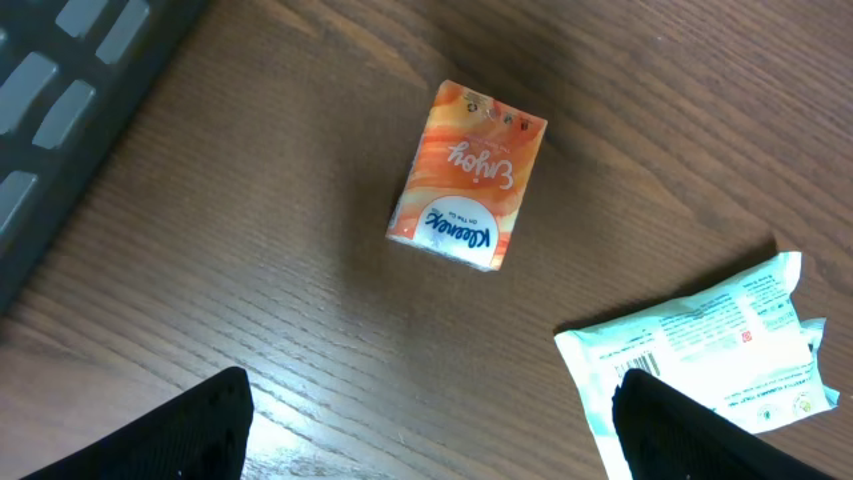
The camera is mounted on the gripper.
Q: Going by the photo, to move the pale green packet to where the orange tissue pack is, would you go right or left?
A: left
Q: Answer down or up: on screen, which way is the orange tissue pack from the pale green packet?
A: up
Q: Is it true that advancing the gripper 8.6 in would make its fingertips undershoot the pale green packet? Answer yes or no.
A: no
